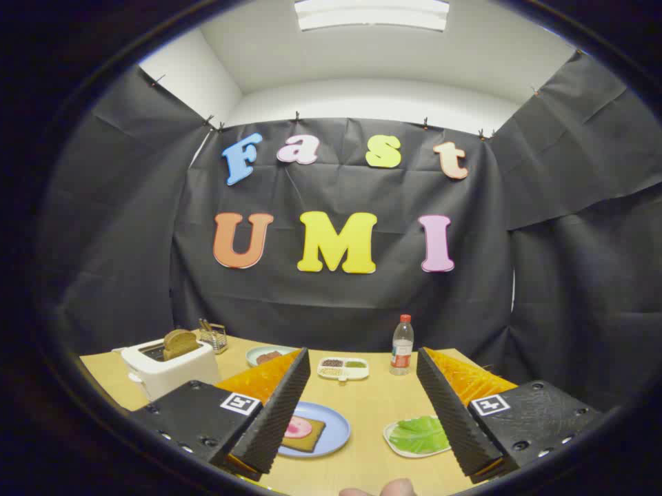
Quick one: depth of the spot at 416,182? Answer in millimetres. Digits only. 1040
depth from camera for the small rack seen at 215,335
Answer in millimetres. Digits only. 665
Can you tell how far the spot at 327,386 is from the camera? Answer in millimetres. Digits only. 498
